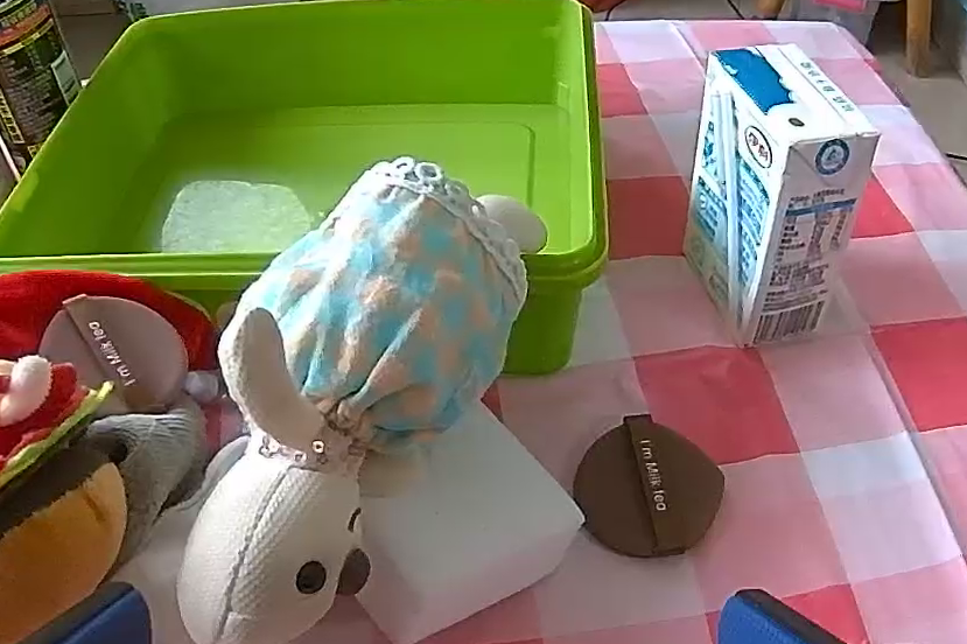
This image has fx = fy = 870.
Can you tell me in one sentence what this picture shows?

A plush toy in a blue and orange patterned outfit leans against a green plastic bin on a checkered tablecloth, with a drink carton, powder puffs and other soft toys around it.

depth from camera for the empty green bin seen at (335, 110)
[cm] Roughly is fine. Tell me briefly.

Its depth is about 46 cm.

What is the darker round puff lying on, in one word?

Tablecloth

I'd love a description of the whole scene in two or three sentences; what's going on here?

A table covered with a red, pink and white checkered cloth holds a green bin, a pale stuffed animal in a patterned outfit, a white block and a drink carton. Two round puffs labelled "I'm Milk tea" lie among the items, and more plush toys sit at the left. Two blue tips, probably the gripper's, poke in at the bottom edge.

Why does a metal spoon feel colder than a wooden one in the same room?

Metal conducts heat away from your hand faster than wood does.

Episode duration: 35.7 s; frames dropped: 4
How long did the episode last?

35.7 s

